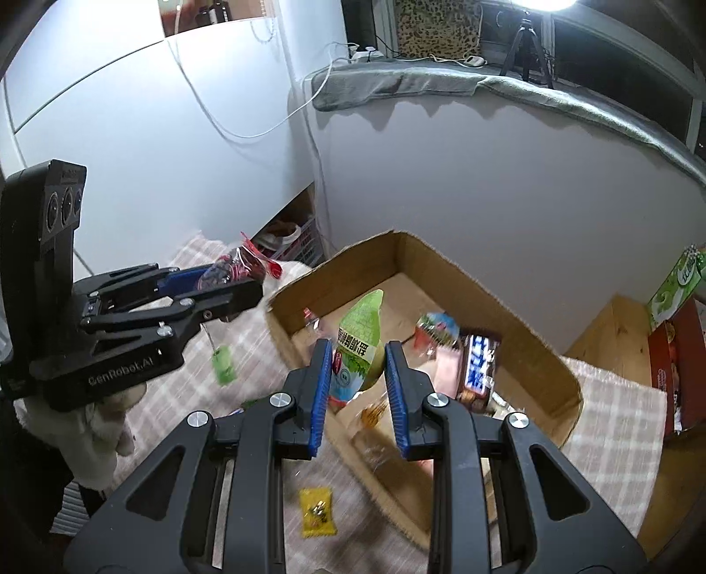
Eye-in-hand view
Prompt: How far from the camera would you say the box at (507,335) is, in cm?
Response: About 21 centimetres.

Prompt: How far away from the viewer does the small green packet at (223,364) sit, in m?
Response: About 0.27 metres.

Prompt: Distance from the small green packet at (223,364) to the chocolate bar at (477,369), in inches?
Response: About 10 inches.

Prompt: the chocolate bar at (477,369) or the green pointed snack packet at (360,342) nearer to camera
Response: The green pointed snack packet.

